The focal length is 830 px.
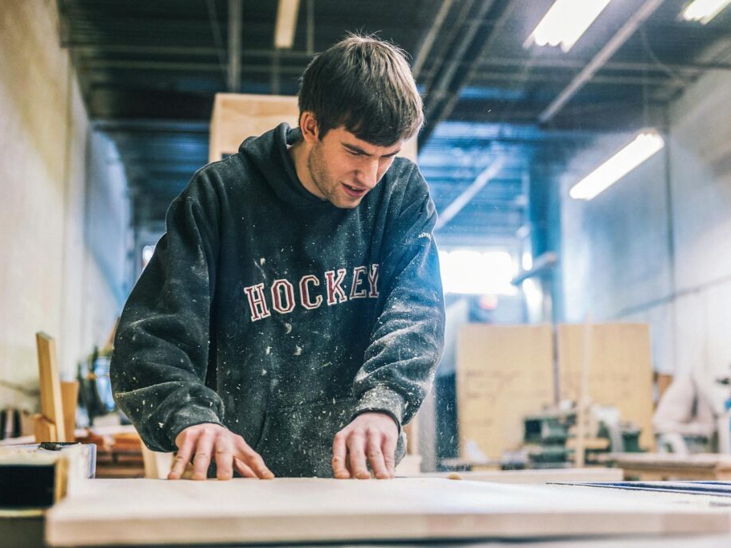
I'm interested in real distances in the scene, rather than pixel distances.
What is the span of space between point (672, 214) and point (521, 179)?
3539mm

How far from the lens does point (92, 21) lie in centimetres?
642

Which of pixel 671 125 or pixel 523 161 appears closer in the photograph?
pixel 671 125

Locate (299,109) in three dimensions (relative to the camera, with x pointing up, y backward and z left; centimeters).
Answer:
(30, -149, 12)

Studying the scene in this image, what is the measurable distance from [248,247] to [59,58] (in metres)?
5.71

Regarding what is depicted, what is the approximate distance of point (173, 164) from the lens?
412 inches

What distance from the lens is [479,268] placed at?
14.2 metres

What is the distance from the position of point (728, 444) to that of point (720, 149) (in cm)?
223

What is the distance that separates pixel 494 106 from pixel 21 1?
509 centimetres

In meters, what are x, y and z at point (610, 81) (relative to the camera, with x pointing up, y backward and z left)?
(1.67, -7.22, -2.13)

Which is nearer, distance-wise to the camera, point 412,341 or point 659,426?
point 412,341

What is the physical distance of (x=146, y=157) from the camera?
10.2 m

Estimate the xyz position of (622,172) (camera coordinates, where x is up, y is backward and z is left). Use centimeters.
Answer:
(84, -684, -211)

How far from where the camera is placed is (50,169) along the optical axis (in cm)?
618

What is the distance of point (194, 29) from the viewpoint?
6.82 meters

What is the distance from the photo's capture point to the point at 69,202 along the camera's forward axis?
6.99 m

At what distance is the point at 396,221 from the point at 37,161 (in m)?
4.80

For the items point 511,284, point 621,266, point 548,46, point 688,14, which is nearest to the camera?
point 688,14

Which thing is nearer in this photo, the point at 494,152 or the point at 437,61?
the point at 437,61

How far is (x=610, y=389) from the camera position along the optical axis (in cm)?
772

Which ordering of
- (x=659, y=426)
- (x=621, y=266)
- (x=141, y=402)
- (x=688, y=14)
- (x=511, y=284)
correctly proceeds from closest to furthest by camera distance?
(x=141, y=402), (x=688, y=14), (x=659, y=426), (x=621, y=266), (x=511, y=284)

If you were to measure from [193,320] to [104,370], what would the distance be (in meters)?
4.58

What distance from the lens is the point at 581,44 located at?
6.33m
